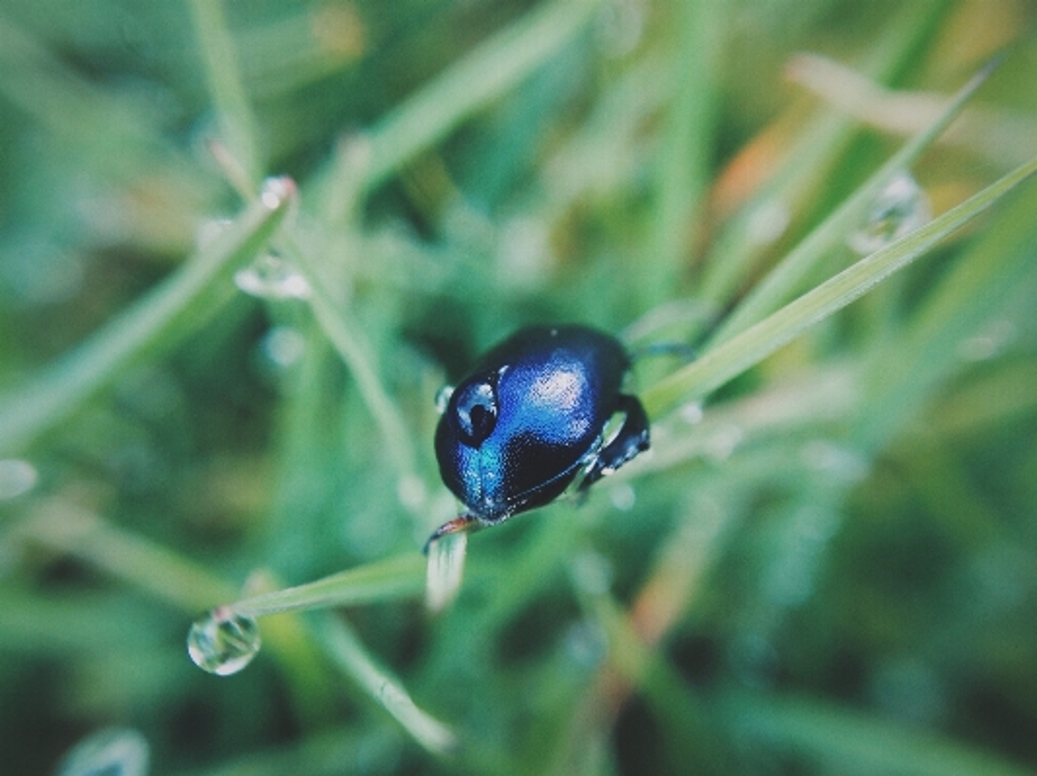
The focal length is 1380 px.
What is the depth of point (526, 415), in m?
0.032
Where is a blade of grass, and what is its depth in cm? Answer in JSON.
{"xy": [839, 222], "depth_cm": 3.5}
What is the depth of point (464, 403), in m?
0.032
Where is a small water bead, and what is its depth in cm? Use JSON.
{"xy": [892, 214], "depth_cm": 3.9}
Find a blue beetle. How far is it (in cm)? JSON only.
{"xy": [536, 423], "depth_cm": 3.2}
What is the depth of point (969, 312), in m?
0.041
